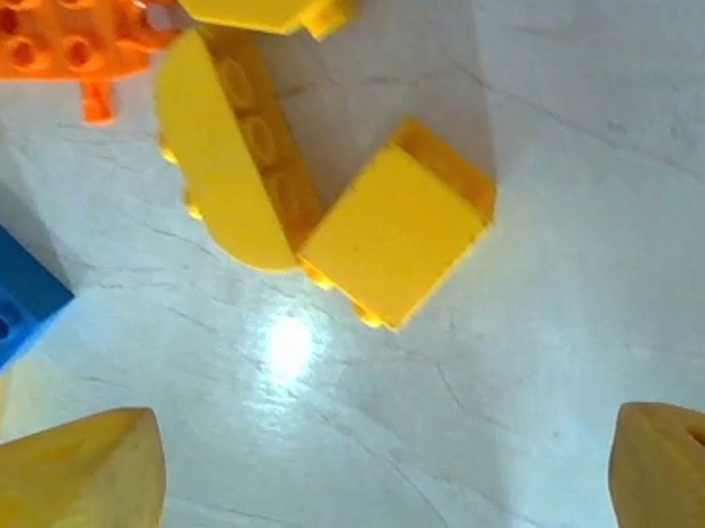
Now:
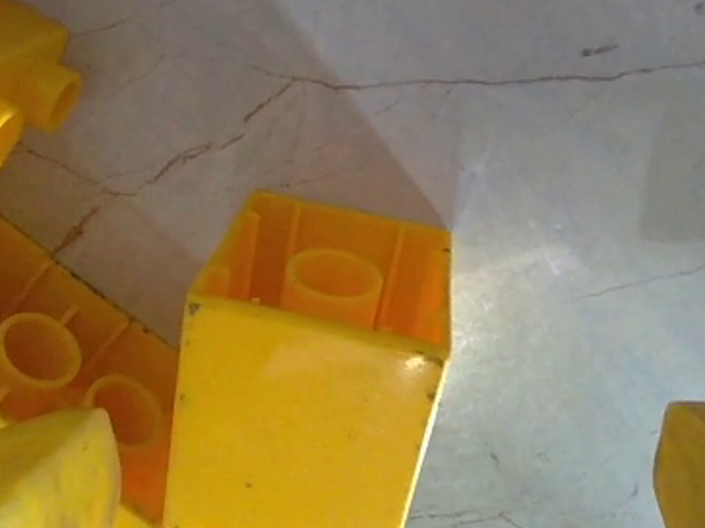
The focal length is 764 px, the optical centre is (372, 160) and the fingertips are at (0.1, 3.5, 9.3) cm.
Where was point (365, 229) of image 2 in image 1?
[457, 160]
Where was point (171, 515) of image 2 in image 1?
[305, 249]
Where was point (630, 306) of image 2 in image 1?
[568, 270]
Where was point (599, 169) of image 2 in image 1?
[588, 189]
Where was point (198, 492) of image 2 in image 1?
[328, 241]
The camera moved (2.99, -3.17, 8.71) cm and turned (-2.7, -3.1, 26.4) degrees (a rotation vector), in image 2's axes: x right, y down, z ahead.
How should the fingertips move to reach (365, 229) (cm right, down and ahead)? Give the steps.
Match in image 1: (457, 160)
Lens distortion: small
Without the rotation = (457, 160) rotated by (2.7, 3.1, -26.4) degrees = (481, 77)
Shift in y = 77 - 229 = -152 px
Pixels from centre = 77 - 160 = -83 px
Depth = (focal length * move down - pixels from centre * move ahead) / shift = (764 * (-3.17) - (-83) * 8.71) / (-152) = (-2421.88 - (-722.93)) / (-152) = -1698.95 / (-152) = 11.2 cm
Right of the camera = (x - centre x) * depth / focal length = (365 - 372) * 11.2 / 764 = -0.1 cm
Down from the camera = (y - centre y) * depth / focal length = (229 - 160) * 11.2 / 764 = 1.0 cm
From the fingertips = (right, down, depth) - fingertips = (-0.1, 1.0, 11.2) - (0.1, 3.5, 9.3) = (-0.2, -2.5, 1.9) cm
Is that point where the fingertips would close? no
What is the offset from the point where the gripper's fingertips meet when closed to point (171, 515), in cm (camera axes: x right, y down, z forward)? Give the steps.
Match in image 1: (305, 249)
Lens distortion: small
Without the rotation = (305, 249) rotated by (2.7, 3.1, -26.4) degrees = (383, 225)
Shift in y = 225 - 515 = -290 px
Pixels from centre = 225 - 160 = 65 px
Depth = (focal length * move down - pixels from centre * move ahead) / shift = (764 * (-3.17) - 65 * 8.71) / (-290) = (-2421.88 - 566.15) / (-290) = -2988.03 / (-290) = 10.3 cm
Right of the camera = (x - centre x) * depth / focal length = (171 - 372) * 10.3 / 764 = -2.7 cm
Down from the camera = (y - centre y) * depth / focal length = (515 - 160) * 10.3 / 764 = 4.8 cm
From the fingertips = (right, down, depth) - fingertips = (-2.7, 4.8, 10.3) - (0.1, 3.5, 9.3) = (-2.8, 1.3, 1.0) cm
Is that point where the fingertips would close? maybe
